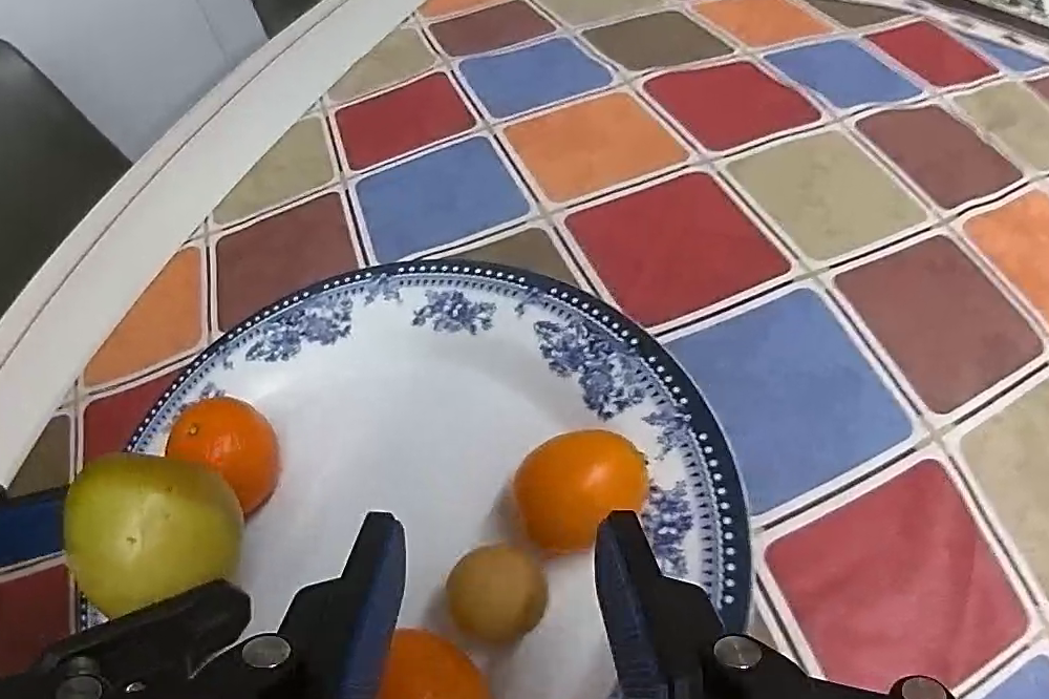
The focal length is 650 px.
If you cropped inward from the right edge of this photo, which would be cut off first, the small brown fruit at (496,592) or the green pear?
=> the small brown fruit
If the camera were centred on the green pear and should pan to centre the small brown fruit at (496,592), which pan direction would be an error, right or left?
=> left
